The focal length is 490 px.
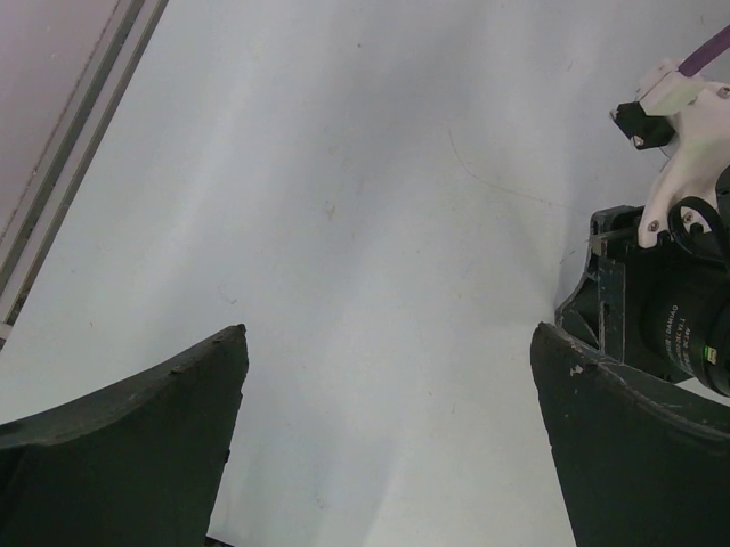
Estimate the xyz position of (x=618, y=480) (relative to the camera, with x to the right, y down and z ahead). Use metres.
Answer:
(0.048, 0.039, 0.089)

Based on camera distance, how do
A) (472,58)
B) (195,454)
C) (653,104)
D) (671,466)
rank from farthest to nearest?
1. (472,58)
2. (653,104)
3. (195,454)
4. (671,466)

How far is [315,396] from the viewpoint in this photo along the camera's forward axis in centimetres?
34.5

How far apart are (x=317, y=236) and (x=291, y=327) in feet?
0.221

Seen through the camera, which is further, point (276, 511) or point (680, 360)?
point (276, 511)

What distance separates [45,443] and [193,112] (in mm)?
337

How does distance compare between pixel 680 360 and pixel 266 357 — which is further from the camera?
pixel 266 357

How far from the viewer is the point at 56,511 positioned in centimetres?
6.8

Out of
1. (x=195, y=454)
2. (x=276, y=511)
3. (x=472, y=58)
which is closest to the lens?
(x=195, y=454)

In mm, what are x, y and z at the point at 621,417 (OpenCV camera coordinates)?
(47, 27, 88)

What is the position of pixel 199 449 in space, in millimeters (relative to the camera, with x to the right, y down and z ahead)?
(-38, 40, 113)

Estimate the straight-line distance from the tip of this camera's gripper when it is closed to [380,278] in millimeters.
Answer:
203

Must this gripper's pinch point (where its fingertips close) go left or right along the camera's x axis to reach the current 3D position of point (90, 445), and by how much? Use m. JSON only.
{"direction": "left", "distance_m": 0.048}

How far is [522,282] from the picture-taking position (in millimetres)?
352

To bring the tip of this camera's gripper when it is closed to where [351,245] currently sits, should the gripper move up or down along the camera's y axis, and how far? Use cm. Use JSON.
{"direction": "up", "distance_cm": 3.9}

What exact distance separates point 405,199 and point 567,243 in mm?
124

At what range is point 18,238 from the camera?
1.272 ft

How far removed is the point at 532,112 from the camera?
1.189 ft

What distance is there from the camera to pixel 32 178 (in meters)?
0.394

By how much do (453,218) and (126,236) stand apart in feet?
0.765

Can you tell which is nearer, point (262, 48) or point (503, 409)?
point (503, 409)

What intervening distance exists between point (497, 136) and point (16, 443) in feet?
1.153

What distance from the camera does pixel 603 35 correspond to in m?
0.368

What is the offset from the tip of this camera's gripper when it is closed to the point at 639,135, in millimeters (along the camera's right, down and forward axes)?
(120, -83, 69)

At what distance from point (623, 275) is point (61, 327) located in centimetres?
35.7

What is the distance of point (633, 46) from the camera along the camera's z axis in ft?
1.206

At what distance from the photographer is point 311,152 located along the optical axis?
1.180 ft
